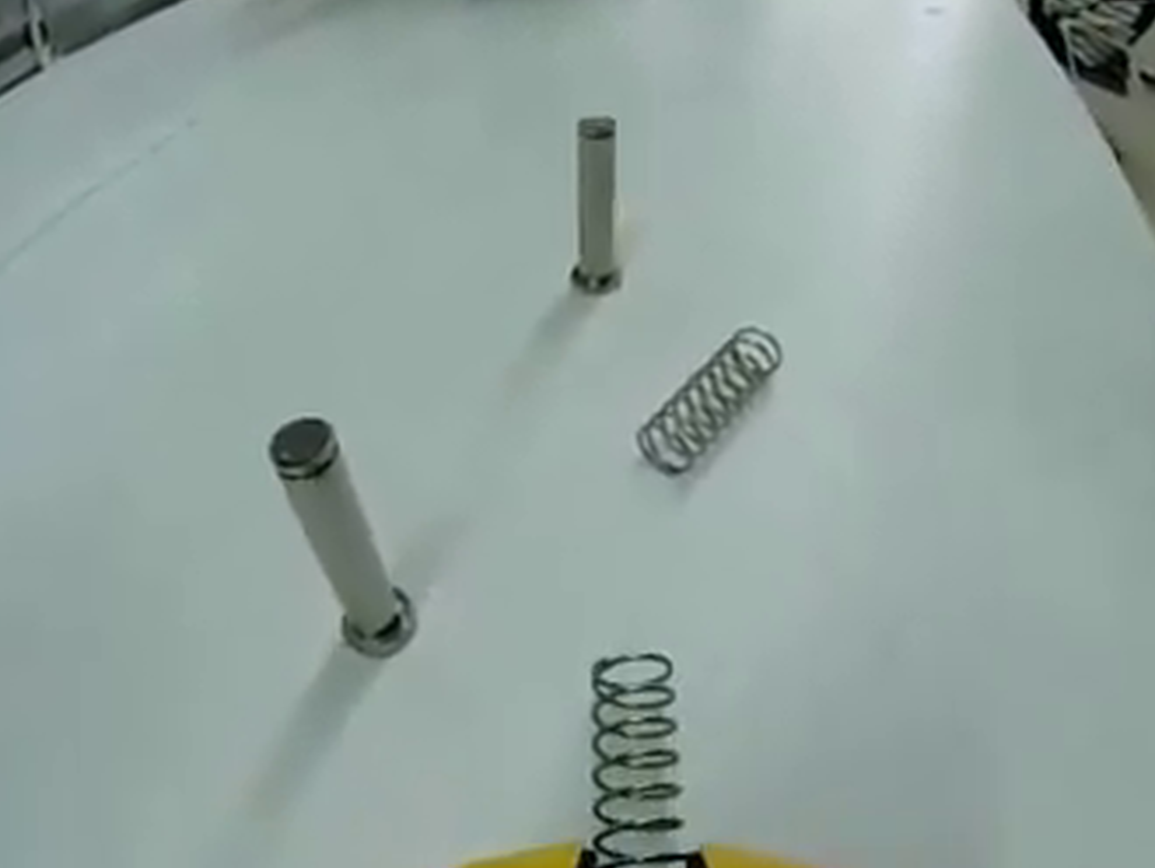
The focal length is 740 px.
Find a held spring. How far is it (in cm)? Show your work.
Pixel: (642, 768)
Endpoints: (592, 795), (680, 789)
Size in pixels = √((680 - 592)² + (795 - 789)²) = 88 px
Real size ≈ 1.7 cm
Distance = focal length · real size / size in pixels = 740 · 1.7 / 88 = 14.3 cm
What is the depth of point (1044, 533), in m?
0.180
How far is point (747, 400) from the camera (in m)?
0.204
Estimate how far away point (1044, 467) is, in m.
0.195
